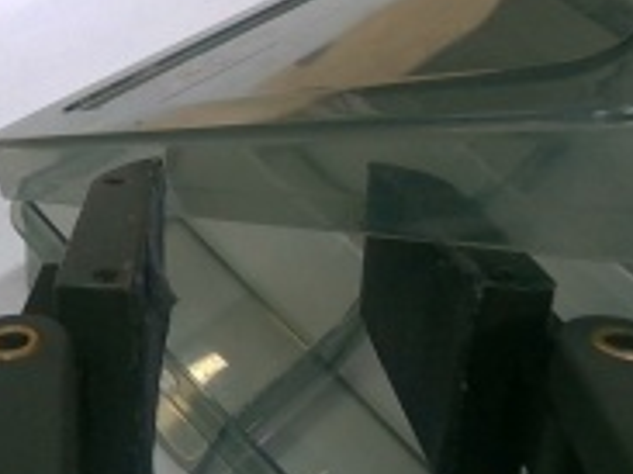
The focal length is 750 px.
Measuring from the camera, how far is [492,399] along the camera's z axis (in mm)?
86

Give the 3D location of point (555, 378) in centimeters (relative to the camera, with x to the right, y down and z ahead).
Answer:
(2.3, 1.4, 7.8)

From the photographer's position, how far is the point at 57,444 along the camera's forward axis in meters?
0.06

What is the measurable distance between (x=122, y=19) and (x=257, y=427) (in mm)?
146

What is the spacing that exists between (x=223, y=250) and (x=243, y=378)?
1.42 inches

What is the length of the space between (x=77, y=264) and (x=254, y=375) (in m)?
0.11

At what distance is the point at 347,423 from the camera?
0.614 feet

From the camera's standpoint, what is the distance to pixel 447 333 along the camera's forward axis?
89mm

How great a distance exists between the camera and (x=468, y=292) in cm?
8.4

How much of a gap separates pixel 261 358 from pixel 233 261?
1.10 inches

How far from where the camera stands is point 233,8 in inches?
10.45

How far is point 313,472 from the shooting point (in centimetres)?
17.8

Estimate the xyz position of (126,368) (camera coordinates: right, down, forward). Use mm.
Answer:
(-20, 14, 78)

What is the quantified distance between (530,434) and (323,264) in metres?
0.12

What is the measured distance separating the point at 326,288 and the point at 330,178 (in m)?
0.11

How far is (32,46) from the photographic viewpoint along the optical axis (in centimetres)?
22.7

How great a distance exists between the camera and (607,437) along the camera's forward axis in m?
0.07

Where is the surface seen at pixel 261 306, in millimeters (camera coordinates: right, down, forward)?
(-15, 18, 198)
